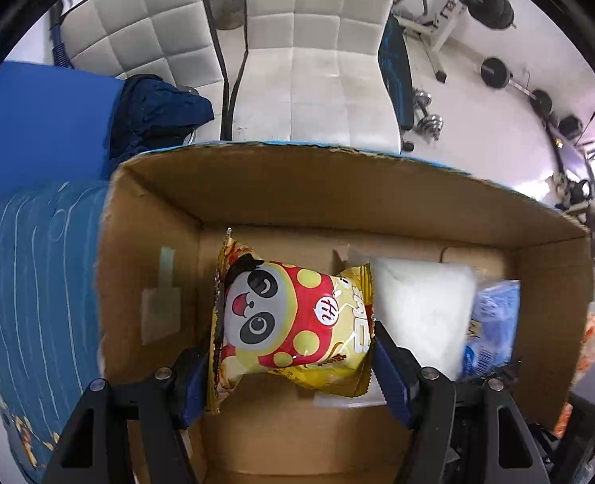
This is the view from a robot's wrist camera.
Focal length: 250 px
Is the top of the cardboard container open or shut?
It is open, so its inside can be seen.
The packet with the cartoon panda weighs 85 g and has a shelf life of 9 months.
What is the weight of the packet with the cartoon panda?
85 g
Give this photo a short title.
Panda snack packet over a box
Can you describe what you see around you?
A yellow and red packet with a cartoon panda face is between the two dark gripper fingers, above a cardboard box that also holds a white package and a blue and white packet. Beyond the box are white quilted seats, and dumbbells and a barbell are on the pale floor at the upper right. Blue fabric lies to the left.
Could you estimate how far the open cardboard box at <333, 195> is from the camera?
108 millimetres or so.
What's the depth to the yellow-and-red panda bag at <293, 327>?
The camera is 81 millimetres from the yellow-and-red panda bag at <293, 327>.
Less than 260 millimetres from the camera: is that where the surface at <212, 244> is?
yes
